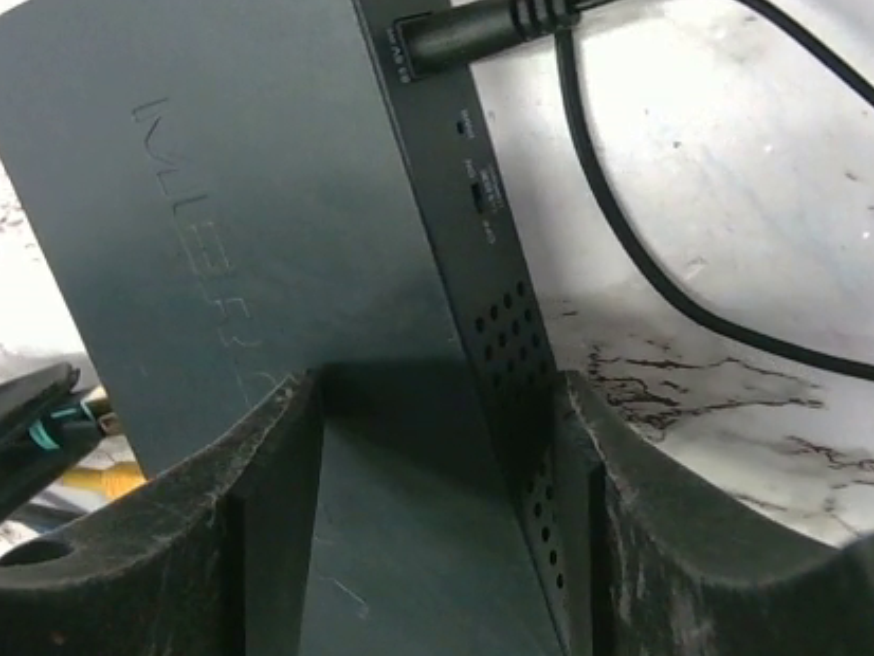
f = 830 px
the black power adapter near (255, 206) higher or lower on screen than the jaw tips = Higher.
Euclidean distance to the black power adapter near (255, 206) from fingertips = 46 millimeters.
